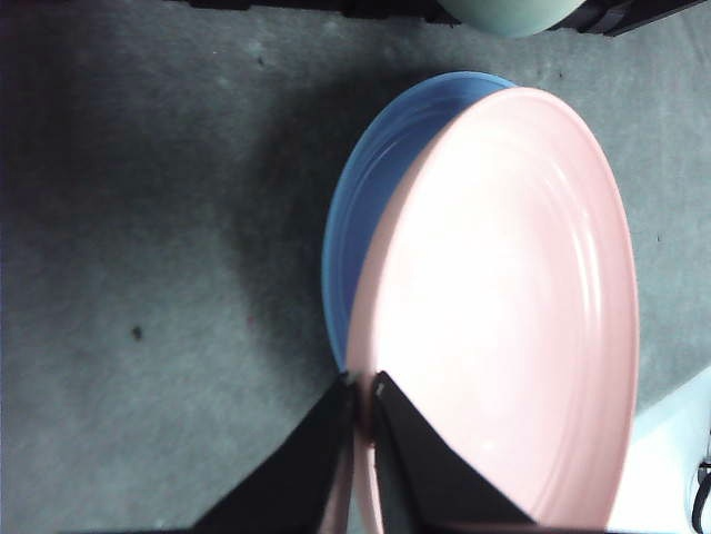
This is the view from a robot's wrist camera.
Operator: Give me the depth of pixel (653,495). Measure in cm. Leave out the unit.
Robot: 40.1
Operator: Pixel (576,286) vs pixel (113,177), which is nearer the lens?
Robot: pixel (113,177)
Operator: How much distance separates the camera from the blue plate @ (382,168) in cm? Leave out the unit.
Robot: 23.4
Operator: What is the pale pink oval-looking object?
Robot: It looks like a shallow pink plate or dish, seen at an angle.
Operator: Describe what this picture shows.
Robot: A dark gripper holds a pale pink dish by its rim above a blue dish on a grey surface, with part of a pale green rounded object at the top edge.
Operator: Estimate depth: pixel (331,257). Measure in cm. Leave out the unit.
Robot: 21.5
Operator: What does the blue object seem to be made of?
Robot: Probably plastic.
